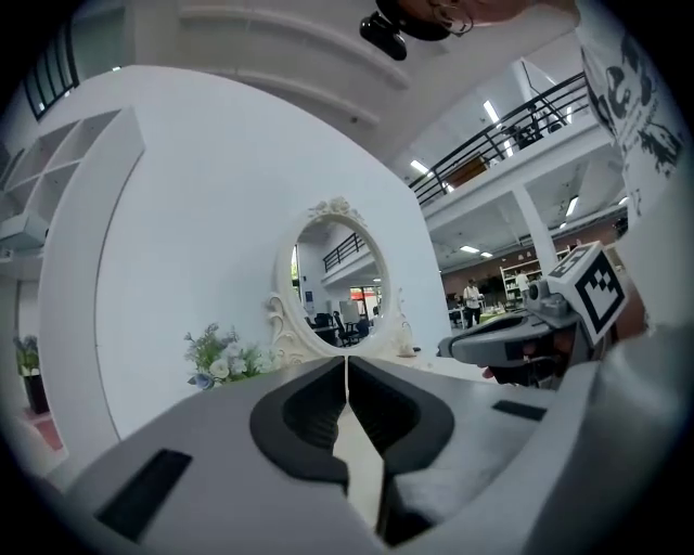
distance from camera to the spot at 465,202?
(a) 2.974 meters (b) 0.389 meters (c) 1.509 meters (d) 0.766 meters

a

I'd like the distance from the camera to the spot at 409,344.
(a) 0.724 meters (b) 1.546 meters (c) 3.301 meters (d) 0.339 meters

a

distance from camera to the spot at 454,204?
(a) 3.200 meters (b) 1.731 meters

a

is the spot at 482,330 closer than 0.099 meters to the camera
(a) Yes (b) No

b

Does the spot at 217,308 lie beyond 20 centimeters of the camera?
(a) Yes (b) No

a

